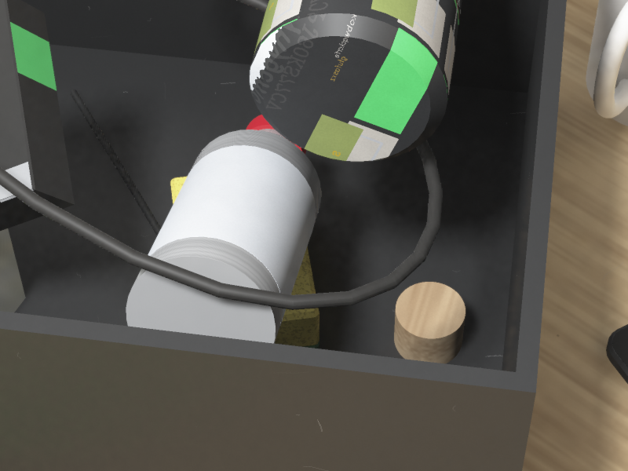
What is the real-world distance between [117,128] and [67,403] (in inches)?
10.77

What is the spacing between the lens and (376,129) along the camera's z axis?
0.64m

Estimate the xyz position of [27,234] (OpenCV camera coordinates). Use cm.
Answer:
(-13.9, -0.1, 79.1)

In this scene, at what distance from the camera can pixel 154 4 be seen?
0.84 metres

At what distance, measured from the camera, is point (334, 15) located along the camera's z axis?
23.97 inches

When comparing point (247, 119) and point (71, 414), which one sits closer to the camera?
point (71, 414)

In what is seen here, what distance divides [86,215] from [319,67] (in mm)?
217

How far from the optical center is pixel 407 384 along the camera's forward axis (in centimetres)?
54.3

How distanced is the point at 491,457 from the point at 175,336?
119 mm

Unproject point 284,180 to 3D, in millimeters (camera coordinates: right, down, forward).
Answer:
(-12, -23, 679)

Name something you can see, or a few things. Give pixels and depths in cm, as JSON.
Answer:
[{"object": "cylinder", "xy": [429, 323], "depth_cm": 72.9}]

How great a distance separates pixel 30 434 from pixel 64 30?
0.31m

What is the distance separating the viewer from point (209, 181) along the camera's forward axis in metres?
0.67

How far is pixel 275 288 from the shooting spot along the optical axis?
2.058 feet

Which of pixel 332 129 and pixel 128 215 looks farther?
pixel 128 215

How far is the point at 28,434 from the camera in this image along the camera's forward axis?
608 mm

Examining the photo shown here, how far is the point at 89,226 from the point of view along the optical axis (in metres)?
0.62

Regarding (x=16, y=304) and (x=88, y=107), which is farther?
(x=88, y=107)
